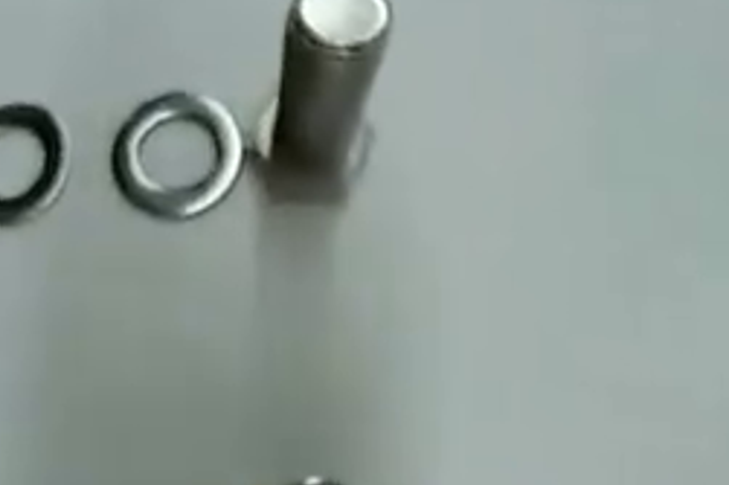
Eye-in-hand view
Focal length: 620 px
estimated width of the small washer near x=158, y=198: 35 mm
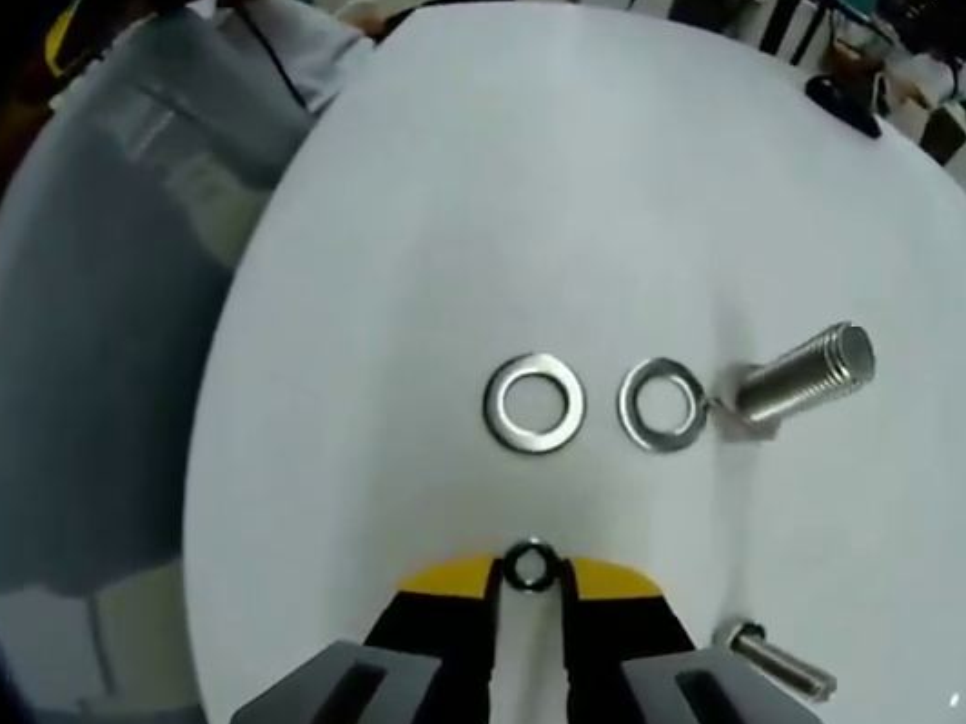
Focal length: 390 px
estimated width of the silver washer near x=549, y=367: 34 mm
